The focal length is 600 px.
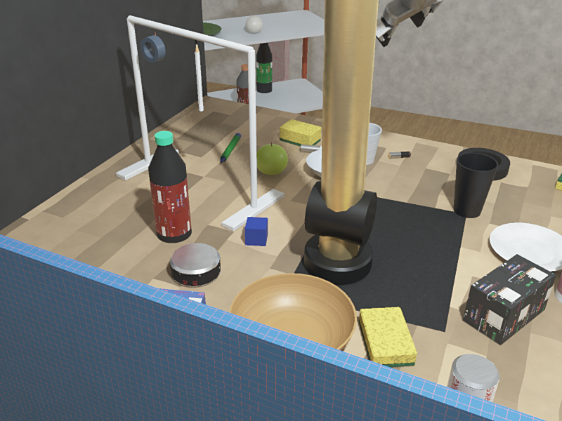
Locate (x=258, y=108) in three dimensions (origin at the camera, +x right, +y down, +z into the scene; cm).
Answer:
(-6.2, -27.9, 162.9)

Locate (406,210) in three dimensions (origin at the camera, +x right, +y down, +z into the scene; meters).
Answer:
(0.253, 0.001, 1.203)

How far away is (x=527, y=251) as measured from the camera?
1.086 meters

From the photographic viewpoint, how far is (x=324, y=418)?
633 millimetres

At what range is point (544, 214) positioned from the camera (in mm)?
1198

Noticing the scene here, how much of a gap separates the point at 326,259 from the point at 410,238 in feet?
0.671

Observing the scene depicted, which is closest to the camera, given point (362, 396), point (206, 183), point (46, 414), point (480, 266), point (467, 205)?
point (362, 396)

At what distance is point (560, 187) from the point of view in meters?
1.272

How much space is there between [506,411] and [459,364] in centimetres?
14.8

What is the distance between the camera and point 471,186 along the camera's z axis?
113.6 cm

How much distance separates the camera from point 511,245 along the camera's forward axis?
1100 mm

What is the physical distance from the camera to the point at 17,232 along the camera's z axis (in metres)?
1.129

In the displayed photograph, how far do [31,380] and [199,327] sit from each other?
39.0 cm

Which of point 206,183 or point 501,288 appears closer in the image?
point 501,288

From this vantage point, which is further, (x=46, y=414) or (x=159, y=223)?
(x=159, y=223)

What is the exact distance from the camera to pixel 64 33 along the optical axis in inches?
45.71

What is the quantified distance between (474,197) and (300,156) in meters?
0.421
